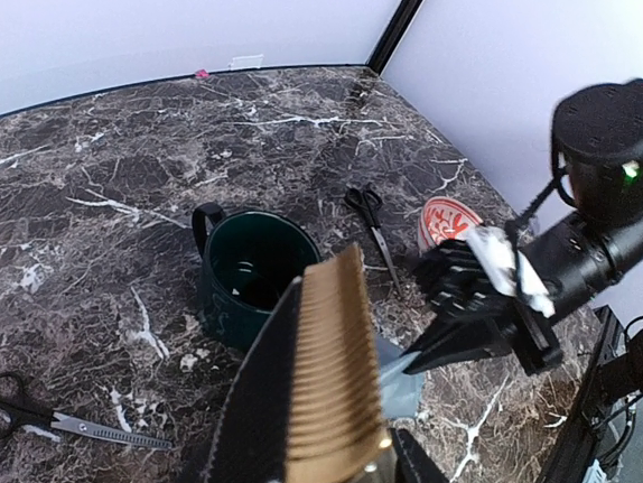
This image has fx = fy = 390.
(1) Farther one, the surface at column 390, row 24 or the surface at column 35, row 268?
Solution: The surface at column 390, row 24
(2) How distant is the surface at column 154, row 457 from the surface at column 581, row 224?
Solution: 33.3 cm
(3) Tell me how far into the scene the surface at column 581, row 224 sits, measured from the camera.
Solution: 20.4 cm
